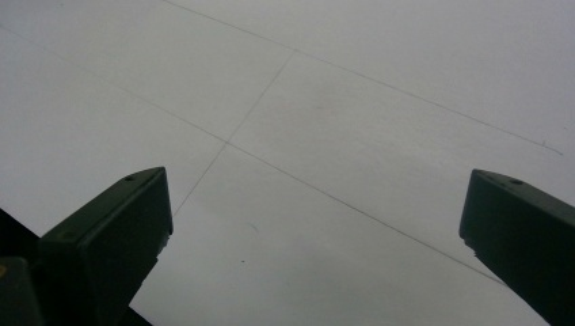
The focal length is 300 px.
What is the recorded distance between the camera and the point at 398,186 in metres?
0.178

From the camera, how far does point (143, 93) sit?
0.221m

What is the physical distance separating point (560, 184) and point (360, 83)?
135mm

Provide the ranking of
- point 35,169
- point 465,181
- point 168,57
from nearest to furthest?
point 465,181 → point 35,169 → point 168,57

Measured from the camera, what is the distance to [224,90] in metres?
0.217

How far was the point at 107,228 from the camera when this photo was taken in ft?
0.201

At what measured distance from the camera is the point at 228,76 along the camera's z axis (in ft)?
0.728

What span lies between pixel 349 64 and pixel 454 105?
0.078m

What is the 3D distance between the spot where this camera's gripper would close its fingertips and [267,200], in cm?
7.2

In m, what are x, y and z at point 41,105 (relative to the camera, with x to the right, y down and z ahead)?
(-0.186, -0.045, 0.222)

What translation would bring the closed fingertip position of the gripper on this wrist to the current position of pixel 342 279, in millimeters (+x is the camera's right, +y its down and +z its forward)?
(21, 54, 47)

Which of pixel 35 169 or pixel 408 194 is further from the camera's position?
pixel 35 169

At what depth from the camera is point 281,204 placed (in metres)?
0.178

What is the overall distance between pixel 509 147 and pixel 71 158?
289 mm

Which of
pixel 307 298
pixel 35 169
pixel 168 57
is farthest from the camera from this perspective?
pixel 168 57

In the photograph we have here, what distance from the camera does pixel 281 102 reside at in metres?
0.209

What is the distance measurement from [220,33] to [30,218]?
0.187 meters

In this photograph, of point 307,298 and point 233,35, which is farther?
point 233,35

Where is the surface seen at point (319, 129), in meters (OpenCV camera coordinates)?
(0.022, -0.023, 0.197)

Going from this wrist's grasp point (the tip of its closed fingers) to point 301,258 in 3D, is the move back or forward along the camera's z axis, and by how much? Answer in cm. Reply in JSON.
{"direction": "forward", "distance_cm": 5.2}

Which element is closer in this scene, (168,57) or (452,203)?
(452,203)

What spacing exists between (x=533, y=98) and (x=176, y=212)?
0.245m

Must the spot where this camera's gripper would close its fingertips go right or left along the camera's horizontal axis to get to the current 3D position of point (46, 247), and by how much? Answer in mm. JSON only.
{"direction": "left", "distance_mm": 53}

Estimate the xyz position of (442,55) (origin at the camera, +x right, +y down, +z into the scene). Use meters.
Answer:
(0.116, -0.081, 0.217)

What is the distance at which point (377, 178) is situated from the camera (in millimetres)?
181

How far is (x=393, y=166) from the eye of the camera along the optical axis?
7.22 inches

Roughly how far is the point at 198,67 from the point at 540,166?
0.240 metres
